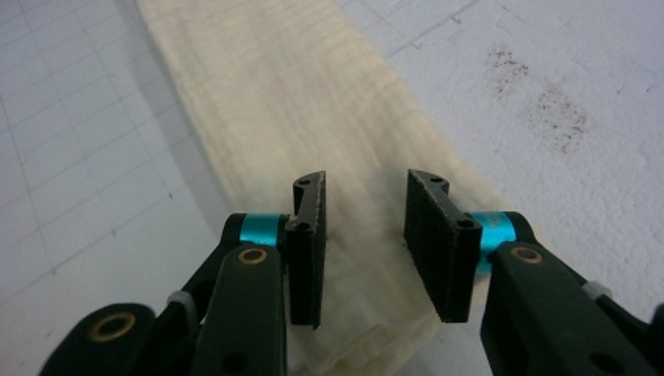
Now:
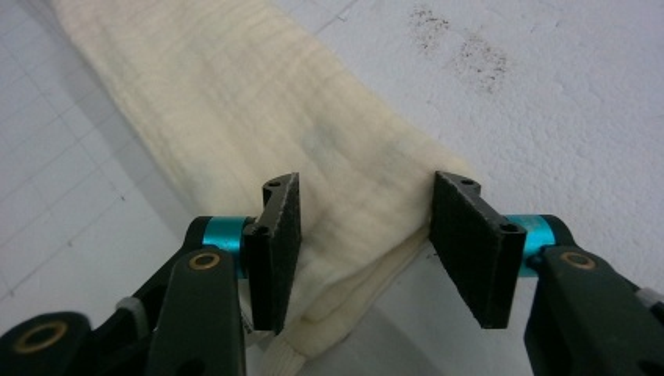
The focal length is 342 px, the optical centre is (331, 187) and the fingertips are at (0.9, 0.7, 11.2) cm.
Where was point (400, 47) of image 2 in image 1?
[473, 87]
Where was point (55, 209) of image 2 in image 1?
[104, 193]
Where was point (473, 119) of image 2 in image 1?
[542, 179]
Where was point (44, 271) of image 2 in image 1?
[87, 255]
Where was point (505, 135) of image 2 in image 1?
[574, 202]
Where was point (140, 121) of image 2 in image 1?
[204, 125]
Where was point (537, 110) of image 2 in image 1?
[614, 181]
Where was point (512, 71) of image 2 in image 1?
[591, 133]
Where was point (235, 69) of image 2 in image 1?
[308, 93]
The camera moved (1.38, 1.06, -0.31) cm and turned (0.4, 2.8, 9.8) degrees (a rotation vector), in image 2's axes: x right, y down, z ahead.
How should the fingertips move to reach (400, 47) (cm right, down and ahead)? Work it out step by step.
Same point in image 1: (473, 87)
Lens distortion: small
Without the rotation = (473, 87) rotated by (-0.4, -2.8, -9.8) degrees = (435, 70)
Disparity in x = 435 - 400 = 35 px
Pixels from centre = 435 - 331 = 104 px
Depth = (focal length * move right - pixels from centre * move ahead) / disparity = (342 * 1.38 - 104 * (-0.31)) / 35 = (471.96 - (-32.24)) / 35 = 504.2 / 35 = 14.4 cm
Right of the camera = (x - centre x) * depth / focal length = (400 - 331) * 14.4 / 342 = 2.9 cm
Down from the camera = (y - centre y) * depth / focal length = (47 - 187) * 14.4 / 342 = -5.9 cm
From the fingertips = (right, down, depth) - fingertips = (2.9, -5.9, 14.4) - (0.9, 0.7, 11.2) = (2.0, -6.6, 3.2) cm
Would the fingertips close on that exact spot? no
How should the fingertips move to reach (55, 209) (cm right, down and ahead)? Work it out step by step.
Same point in image 1: (104, 193)
Lens distortion: small
Without the rotation = (104, 193) rotated by (-0.4, -2.8, -9.8) degrees = (84, 237)
Disparity in x = 84 - 55 = 29 px
Pixels from centre = 84 - 331 = -247 px
Depth = (focal length * move right - pixels from centre * move ahead) / disparity = (342 * 1.38 - (-247) * (-0.31)) / 29 = (471.96 - 76.57) / 29 = 395.39 / 29 = 13.6 cm
Right of the camera = (x - centre x) * depth / focal length = (55 - 331) * 13.6 / 342 = -11.0 cm
Down from the camera = (y - centre y) * depth / focal length = (209 - 187) * 13.6 / 342 = 0.9 cm
From the fingertips = (right, down, depth) - fingertips = (-11.0, 0.9, 13.6) - (0.9, 0.7, 11.2) = (-11.9, 0.2, 2.4) cm
Would the fingertips close on that exact spot? no
